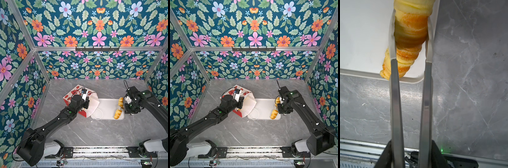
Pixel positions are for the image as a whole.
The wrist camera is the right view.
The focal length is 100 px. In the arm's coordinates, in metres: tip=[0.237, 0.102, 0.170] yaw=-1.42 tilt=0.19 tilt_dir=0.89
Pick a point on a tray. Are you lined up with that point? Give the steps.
Tray: at (352, 38)
Spot straight below the gripper: (417, 86)
Gap right in the picture ≈ -0.142 m
Gap up in the picture ≈ 0.099 m
Picture right, in the arm's axes = (cos(yaw), sin(yaw)) = (cos(-1.42), sin(-1.42)) = (0.150, -0.989)
Picture up, in the arm's axes = (-sin(yaw), cos(yaw)) = (0.989, 0.150)
Move = gap right × picture right + gap up × picture up = -0.142 × (0.150, -0.989) + 0.099 × (0.989, 0.150) = (0.077, 0.155) m
Target = tip + move = (0.237, 0.102) + (0.077, 0.155) = (0.314, 0.257) m
Length of the move = √(0.077² + 0.155²) = 0.173 m
Lined up (within 0.02 m)? 0.173 ≥ 0.02, so no
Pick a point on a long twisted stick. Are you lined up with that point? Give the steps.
Long twisted stick: at (409, 38)
Spot straight below the gripper: (417, 86)
Gap right in the picture ≈ -0.008 m
Gap up in the picture ≈ 0.090 m
Picture right, in the arm's axes = (cos(yaw), sin(yaw)) = (cos(-1.42), sin(-1.42)) = (0.150, -0.989)
Picture up, in the arm's axes = (-sin(yaw), cos(yaw)) = (0.989, 0.150)
Move = gap right × picture right + gap up × picture up = -0.008 × (0.150, -0.989) + 0.090 × (0.989, 0.150) = (0.088, 0.021) m
Target = tip + move = (0.237, 0.102) + (0.088, 0.021) = (0.325, 0.123) m
Length of the move = √(0.088² + 0.021²) = 0.090 m
Lined up (within 0.02 m)? 0.090 ≥ 0.02, so no
